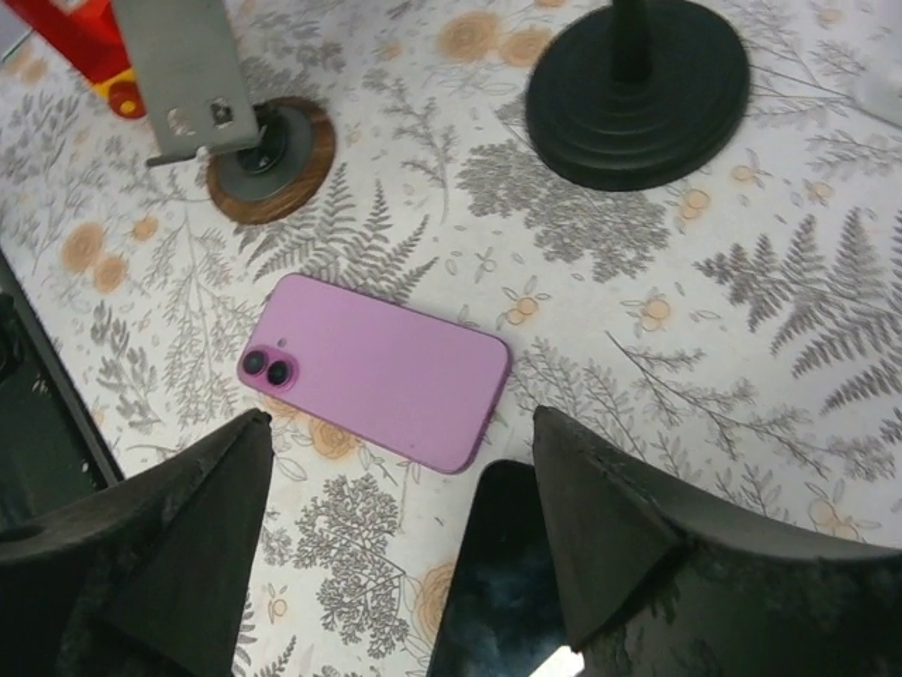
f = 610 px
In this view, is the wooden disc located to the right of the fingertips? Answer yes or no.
no
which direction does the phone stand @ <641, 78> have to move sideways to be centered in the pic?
left
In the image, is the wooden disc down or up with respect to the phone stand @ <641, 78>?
down
